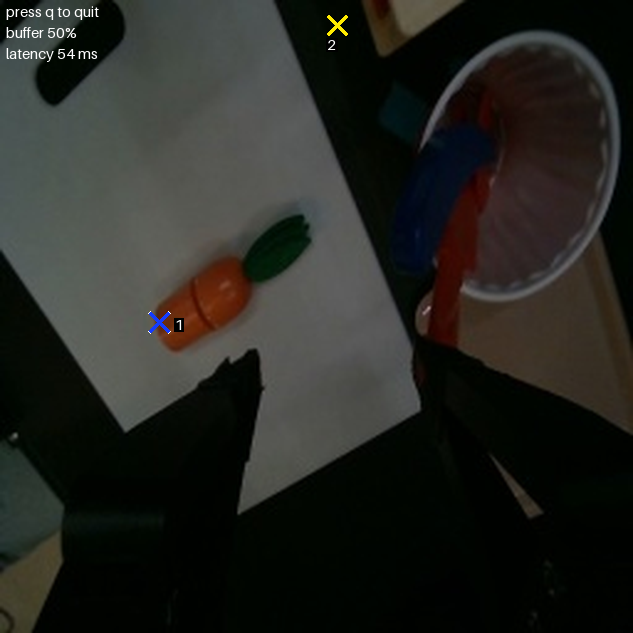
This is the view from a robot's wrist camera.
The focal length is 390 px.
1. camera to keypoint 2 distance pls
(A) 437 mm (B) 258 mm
B
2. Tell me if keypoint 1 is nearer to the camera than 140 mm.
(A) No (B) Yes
A
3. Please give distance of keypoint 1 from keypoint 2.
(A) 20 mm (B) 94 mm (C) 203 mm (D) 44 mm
C
